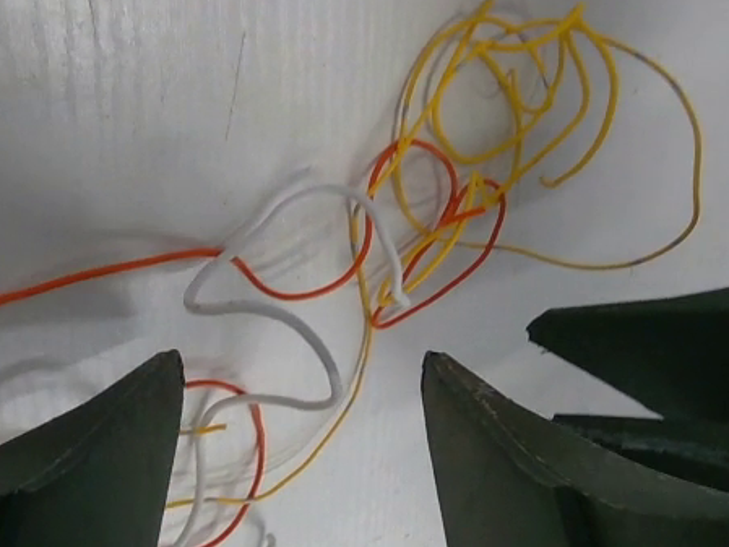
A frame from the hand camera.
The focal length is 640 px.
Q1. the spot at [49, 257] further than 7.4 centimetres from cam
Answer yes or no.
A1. Yes.

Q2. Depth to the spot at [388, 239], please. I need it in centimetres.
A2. 20.0 centimetres.

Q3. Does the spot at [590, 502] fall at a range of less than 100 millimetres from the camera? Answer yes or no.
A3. Yes.

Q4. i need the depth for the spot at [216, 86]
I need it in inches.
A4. 5.6 inches.

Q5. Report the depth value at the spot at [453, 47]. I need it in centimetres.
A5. 18.5 centimetres.

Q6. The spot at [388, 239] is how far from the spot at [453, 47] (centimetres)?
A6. 5.8 centimetres.

